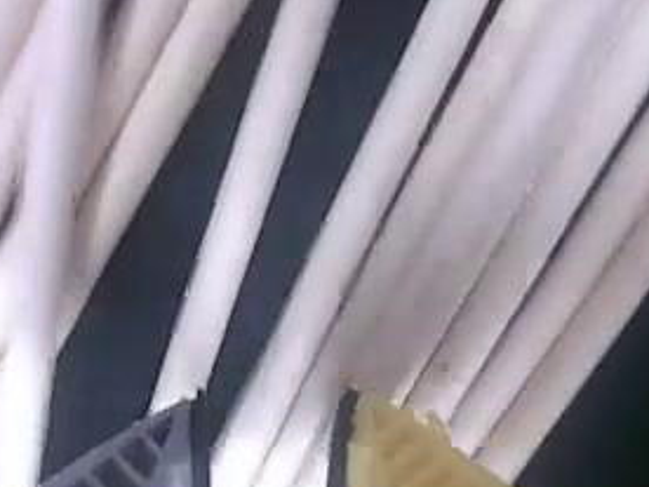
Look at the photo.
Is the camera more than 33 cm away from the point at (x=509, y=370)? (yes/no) No
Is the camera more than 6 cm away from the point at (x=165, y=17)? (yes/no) Yes
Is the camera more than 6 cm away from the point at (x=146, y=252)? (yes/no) Yes
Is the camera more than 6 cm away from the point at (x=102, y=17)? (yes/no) Yes
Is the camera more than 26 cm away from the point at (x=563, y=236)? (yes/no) No
